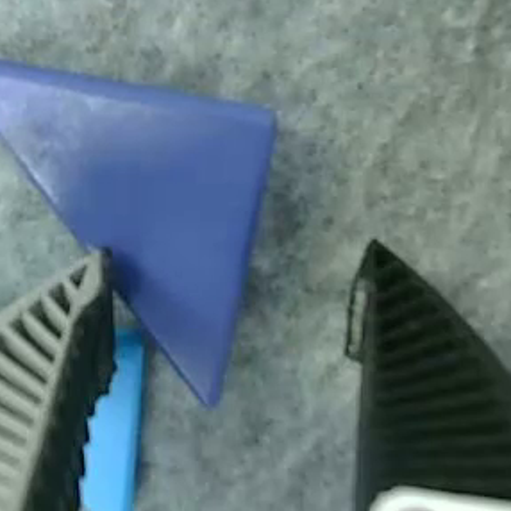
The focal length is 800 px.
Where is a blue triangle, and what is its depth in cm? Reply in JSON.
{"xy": [152, 172], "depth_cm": 10.5}
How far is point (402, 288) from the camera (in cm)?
10.7
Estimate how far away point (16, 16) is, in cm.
10.9
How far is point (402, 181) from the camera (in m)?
0.116
